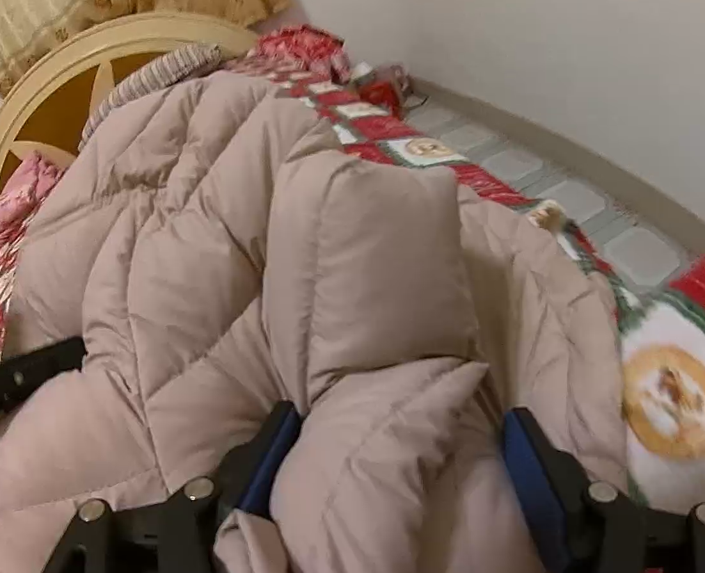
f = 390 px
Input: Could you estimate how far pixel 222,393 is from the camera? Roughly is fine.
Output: about 11 cm
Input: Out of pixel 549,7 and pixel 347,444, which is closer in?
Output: pixel 347,444
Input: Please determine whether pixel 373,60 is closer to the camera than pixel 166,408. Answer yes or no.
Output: no
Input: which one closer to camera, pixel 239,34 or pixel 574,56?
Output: pixel 574,56
